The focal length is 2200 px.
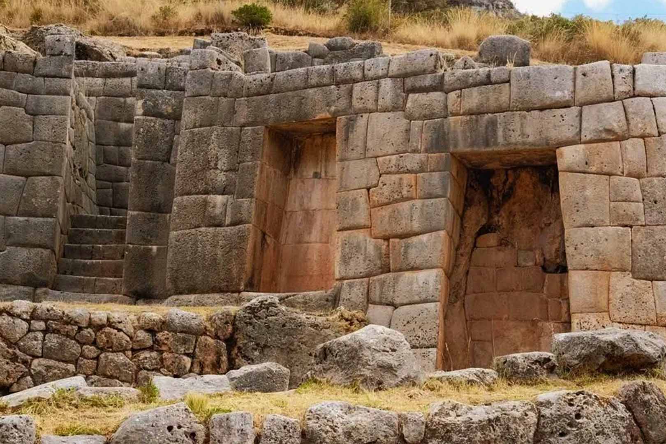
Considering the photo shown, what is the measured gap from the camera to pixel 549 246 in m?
24.6

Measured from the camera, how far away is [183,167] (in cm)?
2639

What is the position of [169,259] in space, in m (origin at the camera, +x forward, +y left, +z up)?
(25.94, 1.92, -0.44)

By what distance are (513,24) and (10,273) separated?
16555 mm

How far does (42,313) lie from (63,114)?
725 centimetres

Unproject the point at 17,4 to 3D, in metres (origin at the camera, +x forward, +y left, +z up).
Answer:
(43.46, 6.22, 4.30)

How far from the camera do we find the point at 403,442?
14021 millimetres

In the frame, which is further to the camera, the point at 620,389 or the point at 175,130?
the point at 175,130

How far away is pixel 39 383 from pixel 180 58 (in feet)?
44.9

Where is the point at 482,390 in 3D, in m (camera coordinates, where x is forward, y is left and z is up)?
(15.48, -1.05, -1.18)

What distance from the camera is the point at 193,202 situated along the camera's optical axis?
26041 mm

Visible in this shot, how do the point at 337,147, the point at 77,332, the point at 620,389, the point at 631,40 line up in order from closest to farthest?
the point at 620,389, the point at 77,332, the point at 337,147, the point at 631,40

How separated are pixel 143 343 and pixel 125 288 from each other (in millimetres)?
5615

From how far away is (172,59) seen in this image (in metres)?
33.1

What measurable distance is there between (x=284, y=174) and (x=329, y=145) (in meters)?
0.65

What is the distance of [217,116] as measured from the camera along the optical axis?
2644 centimetres

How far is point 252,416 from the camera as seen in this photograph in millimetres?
13700

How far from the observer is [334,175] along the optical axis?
26.4 m

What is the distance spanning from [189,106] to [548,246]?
4.96 m

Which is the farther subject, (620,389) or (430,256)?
(430,256)

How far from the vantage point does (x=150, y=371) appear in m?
21.2

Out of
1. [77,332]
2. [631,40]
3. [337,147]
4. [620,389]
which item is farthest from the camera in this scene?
[631,40]

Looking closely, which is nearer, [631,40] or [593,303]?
[593,303]
